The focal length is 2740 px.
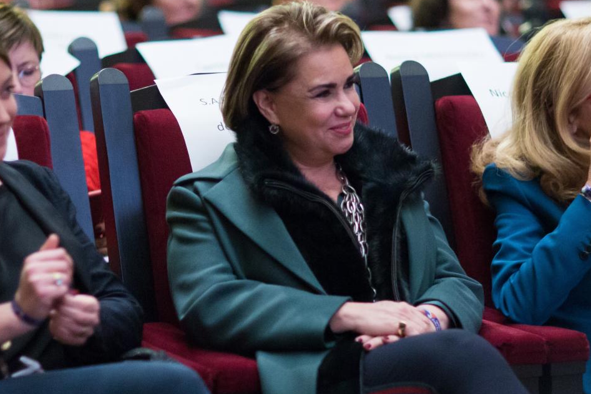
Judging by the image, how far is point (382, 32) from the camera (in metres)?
7.16

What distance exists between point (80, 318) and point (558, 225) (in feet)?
3.85

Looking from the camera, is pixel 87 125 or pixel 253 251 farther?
pixel 87 125

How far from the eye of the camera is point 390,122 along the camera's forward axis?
517 centimetres

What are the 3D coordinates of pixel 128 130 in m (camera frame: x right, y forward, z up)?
(-0.29, 4.83, 0.12)

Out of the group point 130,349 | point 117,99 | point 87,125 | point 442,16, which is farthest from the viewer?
point 442,16

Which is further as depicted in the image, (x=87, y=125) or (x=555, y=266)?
(x=87, y=125)

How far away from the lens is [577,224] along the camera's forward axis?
4.56 metres

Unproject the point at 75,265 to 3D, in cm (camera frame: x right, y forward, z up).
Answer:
(-33, 412, -10)

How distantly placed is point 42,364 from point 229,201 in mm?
550

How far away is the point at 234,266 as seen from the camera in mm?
4431

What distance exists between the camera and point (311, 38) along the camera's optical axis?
180 inches

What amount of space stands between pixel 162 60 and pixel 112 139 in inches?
82.0

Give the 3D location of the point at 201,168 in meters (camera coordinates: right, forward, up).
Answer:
(-0.16, 4.79, 0.05)

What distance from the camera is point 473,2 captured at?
29.1ft

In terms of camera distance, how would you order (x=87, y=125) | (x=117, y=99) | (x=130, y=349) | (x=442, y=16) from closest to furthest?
(x=130, y=349) < (x=117, y=99) < (x=87, y=125) < (x=442, y=16)

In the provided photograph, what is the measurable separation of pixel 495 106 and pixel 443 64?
59 centimetres

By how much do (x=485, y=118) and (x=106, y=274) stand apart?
1.24 meters

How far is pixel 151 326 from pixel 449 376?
2.39 feet

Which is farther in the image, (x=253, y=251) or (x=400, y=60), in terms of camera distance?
(x=400, y=60)

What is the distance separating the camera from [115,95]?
15.8 feet

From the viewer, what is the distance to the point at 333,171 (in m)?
4.77

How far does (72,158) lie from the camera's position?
4871 millimetres
